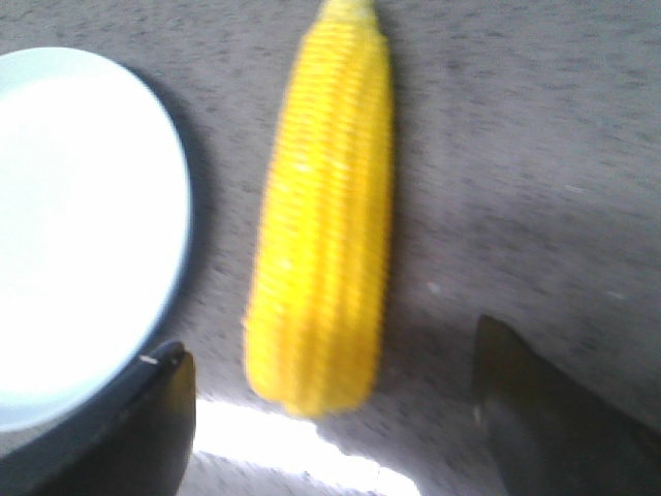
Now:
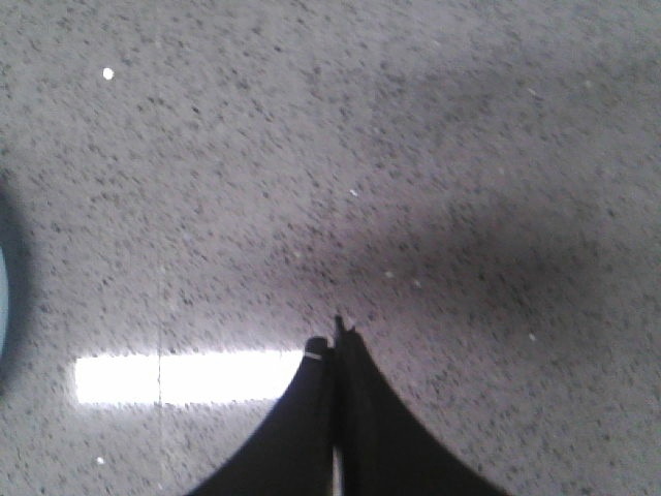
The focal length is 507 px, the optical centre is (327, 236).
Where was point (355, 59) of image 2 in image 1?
[589, 48]
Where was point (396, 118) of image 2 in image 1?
[633, 111]
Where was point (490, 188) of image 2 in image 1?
out of view
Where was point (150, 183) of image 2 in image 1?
hidden
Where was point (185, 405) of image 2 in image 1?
hidden
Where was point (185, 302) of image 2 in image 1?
hidden
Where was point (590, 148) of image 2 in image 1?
out of view
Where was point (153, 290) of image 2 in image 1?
hidden
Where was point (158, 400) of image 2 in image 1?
hidden
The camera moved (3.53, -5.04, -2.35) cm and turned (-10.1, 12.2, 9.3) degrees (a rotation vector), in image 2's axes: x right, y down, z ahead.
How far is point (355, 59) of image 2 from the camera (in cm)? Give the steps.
Match in image 1: (589, 48)
Lens distortion: small
Corrected for the turn = (589, 48) rotated by (10.1, -12.2, -9.3) degrees = (441, -75)
Shift in y = -75 - 59 = -134 px
Pixels from centre = -75 - 236 = -311 px
Depth = (focal length · move down - pixels from centre · move ahead) / shift = (507 · (-5.04) - (-311) · (-2.35)) / (-134) = (-2555.28 - 730.85) / (-134) = -3286.13 / (-134) = 24.5 cm
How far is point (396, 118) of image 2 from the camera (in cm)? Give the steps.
Match in image 1: (633, 111)
Lens distortion: small
Corrected for the turn = (633, 111) rotated by (10.1, -12.2, -9.3) degrees = (486, -11)
Shift in y = -11 - 118 = -129 px
Pixels from centre = -11 - 236 = -247 px
Depth = (focal length · move down - pixels from centre · move ahead) / shift = (507 · (-5.04) - (-247) · (-2.35)) / (-129) = (-2555.28 - 580.45) / (-129) = -3135.73 / (-129) = 24.3 cm
